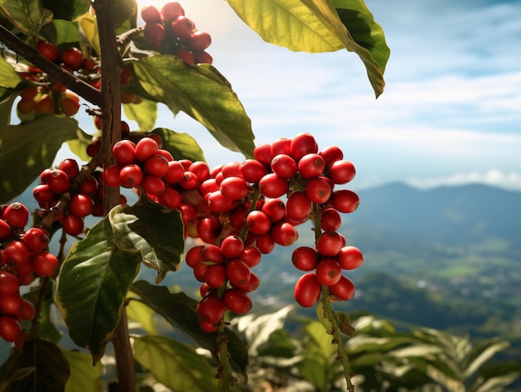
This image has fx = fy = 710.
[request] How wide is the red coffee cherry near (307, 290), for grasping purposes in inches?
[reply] About 0.4 in, judging by the image.
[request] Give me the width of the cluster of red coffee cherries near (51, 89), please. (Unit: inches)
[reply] Looks like 1.9 in.
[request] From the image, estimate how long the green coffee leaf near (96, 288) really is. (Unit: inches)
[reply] My estimate is 2.6 in.
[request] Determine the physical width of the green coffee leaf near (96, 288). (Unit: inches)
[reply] 1.2 in
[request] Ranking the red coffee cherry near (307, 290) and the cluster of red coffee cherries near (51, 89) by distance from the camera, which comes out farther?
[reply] The cluster of red coffee cherries sits farther back.
